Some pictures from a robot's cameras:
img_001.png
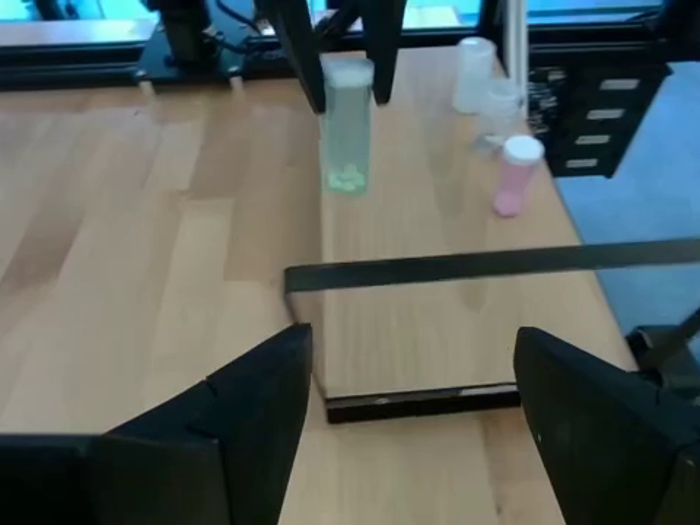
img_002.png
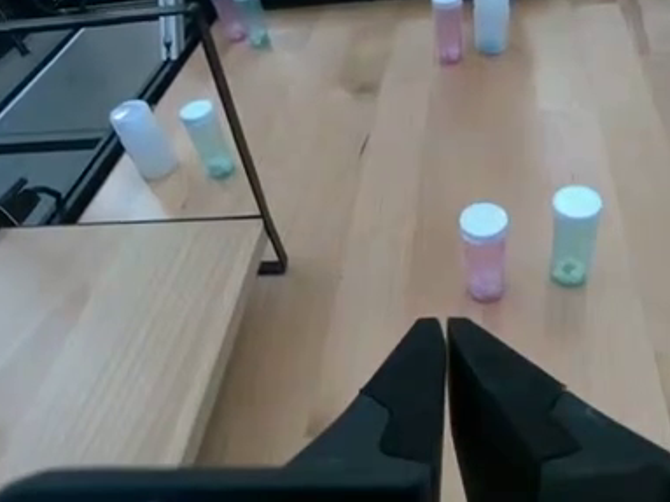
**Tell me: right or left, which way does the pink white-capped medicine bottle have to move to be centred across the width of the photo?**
left

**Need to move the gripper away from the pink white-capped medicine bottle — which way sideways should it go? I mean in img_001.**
left

